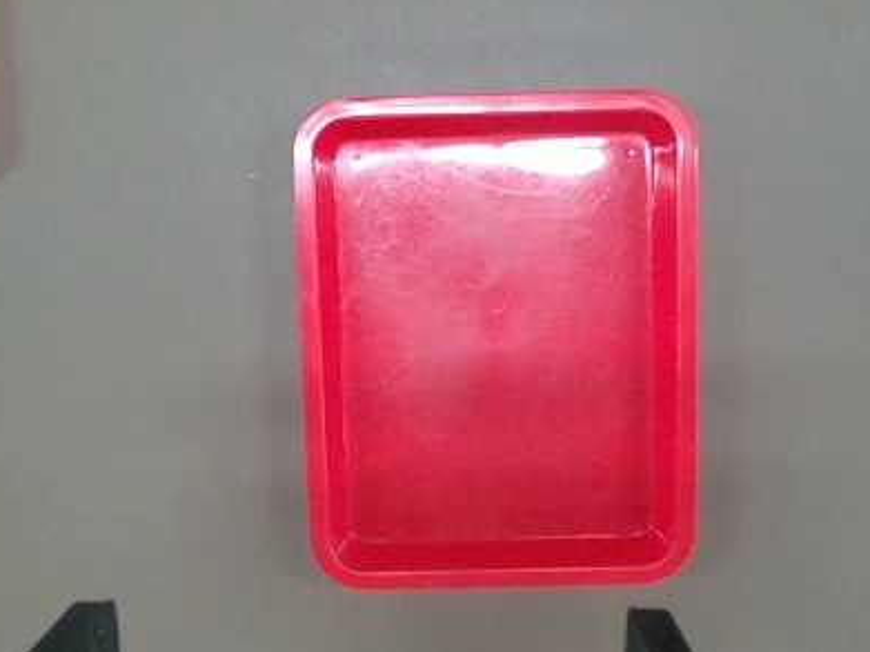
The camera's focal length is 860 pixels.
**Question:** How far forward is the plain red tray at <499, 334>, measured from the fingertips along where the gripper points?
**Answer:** 43.8 cm ahead.

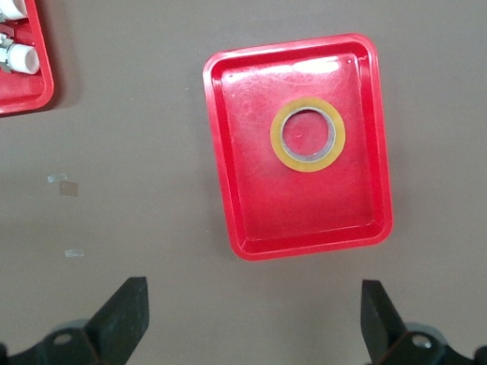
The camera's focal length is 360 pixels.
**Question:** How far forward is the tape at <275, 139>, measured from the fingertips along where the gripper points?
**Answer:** 39.4 cm ahead.

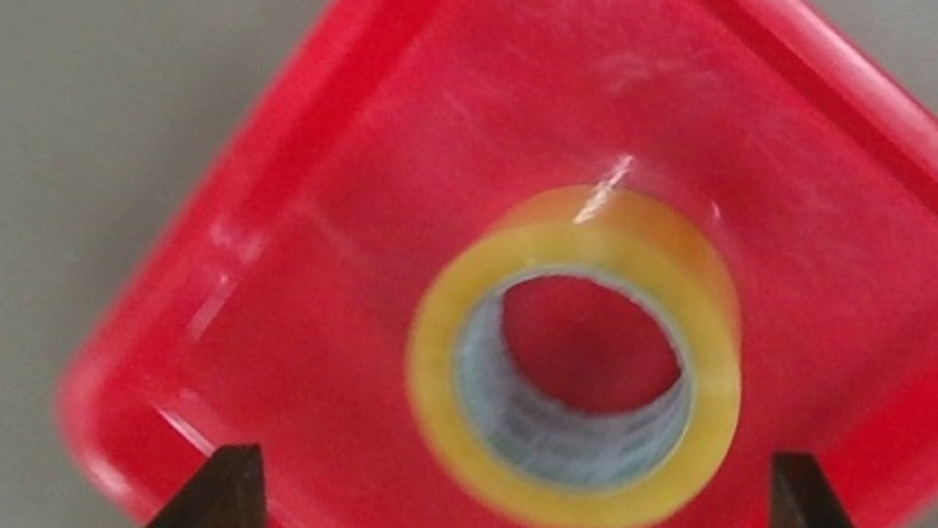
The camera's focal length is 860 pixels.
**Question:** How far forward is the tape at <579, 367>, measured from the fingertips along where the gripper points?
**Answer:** 17.0 cm ahead.

